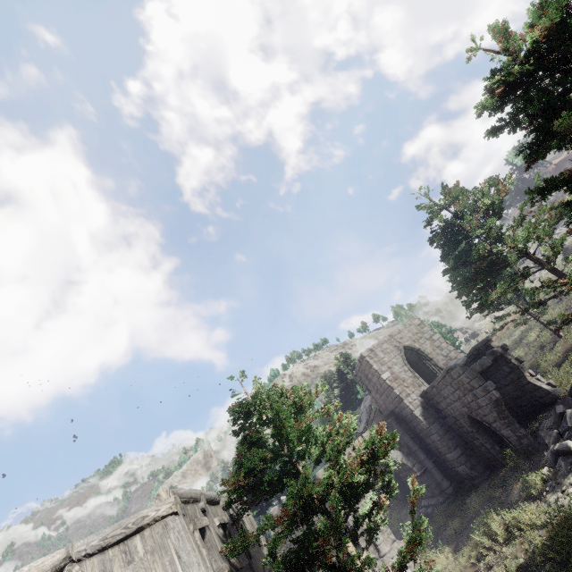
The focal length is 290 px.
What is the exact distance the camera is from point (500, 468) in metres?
15.4

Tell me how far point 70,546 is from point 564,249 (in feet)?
159

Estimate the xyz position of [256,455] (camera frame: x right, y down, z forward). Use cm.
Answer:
(-90, 523, 883)

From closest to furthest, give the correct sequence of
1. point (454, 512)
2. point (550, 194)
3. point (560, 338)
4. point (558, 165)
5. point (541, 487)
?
1. point (550, 194)
2. point (541, 487)
3. point (454, 512)
4. point (560, 338)
5. point (558, 165)

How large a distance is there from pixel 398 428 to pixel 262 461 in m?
15.7

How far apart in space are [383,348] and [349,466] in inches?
624

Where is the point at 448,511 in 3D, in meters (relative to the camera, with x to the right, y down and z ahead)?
(9.47, 13.18, 16.70)

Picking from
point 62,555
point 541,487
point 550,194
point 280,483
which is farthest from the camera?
point 541,487

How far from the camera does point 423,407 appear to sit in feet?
62.6

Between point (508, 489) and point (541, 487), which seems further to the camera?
point (508, 489)

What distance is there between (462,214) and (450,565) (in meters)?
16.2

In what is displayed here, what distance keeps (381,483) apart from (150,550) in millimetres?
6628

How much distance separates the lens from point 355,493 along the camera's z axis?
803 cm

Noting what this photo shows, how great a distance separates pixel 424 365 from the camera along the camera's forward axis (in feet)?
82.5

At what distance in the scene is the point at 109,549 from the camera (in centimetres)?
633

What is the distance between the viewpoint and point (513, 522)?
35.9 ft

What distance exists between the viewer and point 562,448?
35.4ft

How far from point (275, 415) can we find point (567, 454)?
11490 millimetres

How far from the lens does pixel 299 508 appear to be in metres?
7.32

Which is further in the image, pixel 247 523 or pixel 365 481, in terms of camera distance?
pixel 247 523

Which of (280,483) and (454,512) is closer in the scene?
(280,483)

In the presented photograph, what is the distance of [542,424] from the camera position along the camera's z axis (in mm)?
14023

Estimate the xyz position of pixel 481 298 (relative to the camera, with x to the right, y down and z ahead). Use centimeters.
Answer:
(988, 61, 1447)
